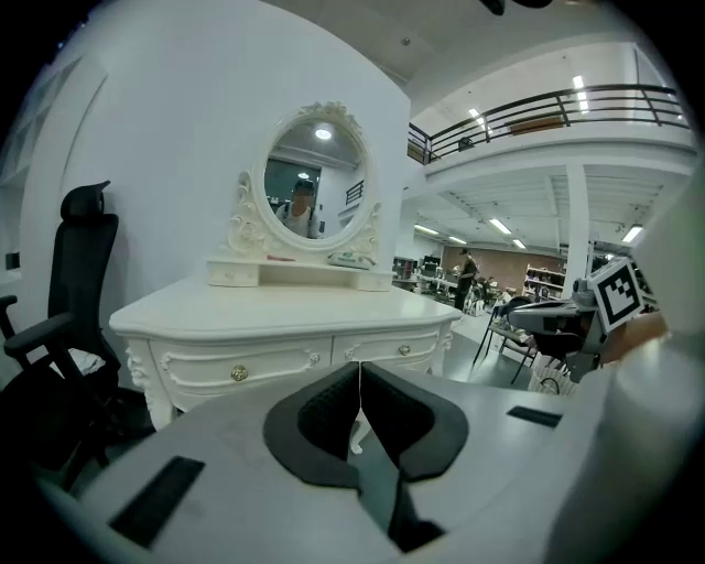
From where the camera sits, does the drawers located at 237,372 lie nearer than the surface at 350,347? yes
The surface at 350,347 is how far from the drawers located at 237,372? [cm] ~24.9 cm
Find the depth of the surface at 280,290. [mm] ~516 mm
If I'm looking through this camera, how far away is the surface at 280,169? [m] ~0.564 m
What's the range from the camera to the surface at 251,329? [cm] ~26.1 cm
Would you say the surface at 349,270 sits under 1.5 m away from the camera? yes
